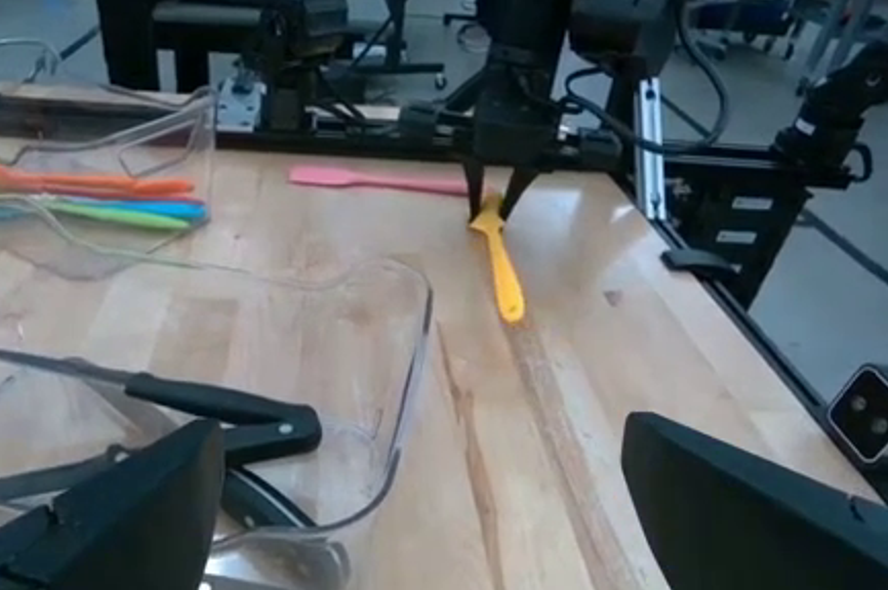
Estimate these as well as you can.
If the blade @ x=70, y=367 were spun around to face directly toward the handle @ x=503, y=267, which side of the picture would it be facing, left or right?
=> right
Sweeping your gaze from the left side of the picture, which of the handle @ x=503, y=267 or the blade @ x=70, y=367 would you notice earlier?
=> the blade
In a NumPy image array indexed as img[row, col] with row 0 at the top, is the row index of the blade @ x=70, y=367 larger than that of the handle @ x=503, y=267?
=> yes
